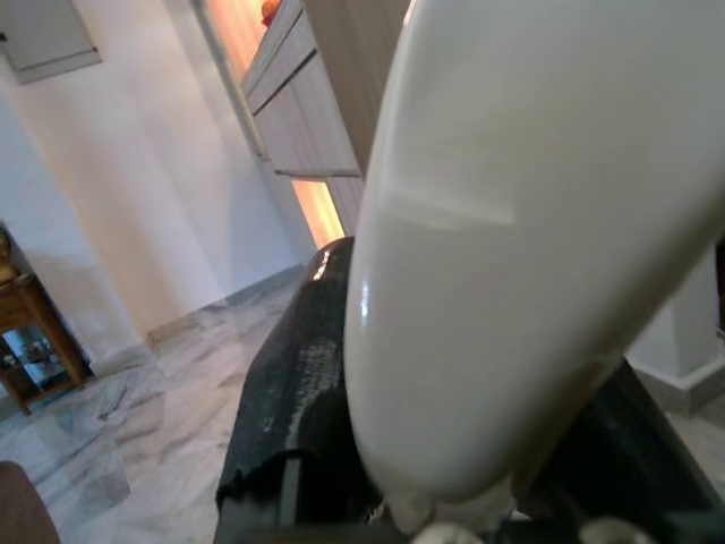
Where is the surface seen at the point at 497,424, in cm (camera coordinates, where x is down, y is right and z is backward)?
(2.5, 2.2, -7.3)

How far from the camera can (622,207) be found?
0.061 meters

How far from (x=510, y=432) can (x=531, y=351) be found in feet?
0.050

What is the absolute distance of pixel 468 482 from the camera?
0.254ft

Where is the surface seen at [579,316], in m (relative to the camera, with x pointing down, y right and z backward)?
(0.007, 0.031, -0.066)

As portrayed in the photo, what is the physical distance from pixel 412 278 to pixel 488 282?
0.012m

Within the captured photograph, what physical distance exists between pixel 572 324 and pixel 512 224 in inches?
0.66

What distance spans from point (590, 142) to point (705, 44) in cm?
1.5

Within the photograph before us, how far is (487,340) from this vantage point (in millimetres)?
70

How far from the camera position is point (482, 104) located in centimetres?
6.4

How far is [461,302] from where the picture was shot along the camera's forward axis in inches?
2.77

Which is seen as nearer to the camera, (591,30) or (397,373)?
(591,30)

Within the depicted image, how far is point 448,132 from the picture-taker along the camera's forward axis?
6.8 cm

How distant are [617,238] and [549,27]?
29 mm

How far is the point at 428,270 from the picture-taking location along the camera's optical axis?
72 mm

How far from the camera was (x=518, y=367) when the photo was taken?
0.228 ft

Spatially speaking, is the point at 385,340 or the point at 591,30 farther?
the point at 385,340

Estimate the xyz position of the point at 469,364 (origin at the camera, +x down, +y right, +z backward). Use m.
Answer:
(0.015, 0.017, -0.072)

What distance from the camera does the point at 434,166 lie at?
0.070 meters
